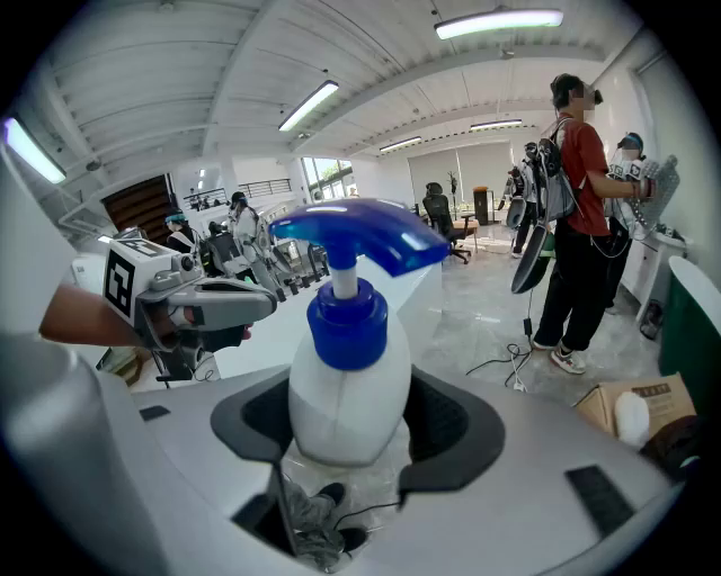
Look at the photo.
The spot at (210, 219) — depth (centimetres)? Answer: 585 centimetres
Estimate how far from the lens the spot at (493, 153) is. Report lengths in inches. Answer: 133 inches
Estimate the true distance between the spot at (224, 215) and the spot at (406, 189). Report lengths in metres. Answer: 7.87 metres
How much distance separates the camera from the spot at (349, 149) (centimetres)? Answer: 416 centimetres
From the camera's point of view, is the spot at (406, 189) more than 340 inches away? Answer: no
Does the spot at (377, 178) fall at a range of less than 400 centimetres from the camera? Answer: no
